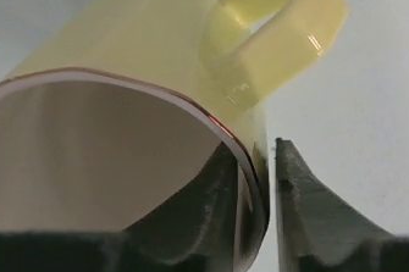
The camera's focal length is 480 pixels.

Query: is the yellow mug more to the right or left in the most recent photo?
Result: Left
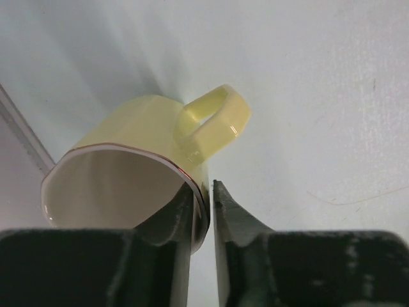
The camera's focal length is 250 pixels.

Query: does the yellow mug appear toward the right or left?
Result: Left
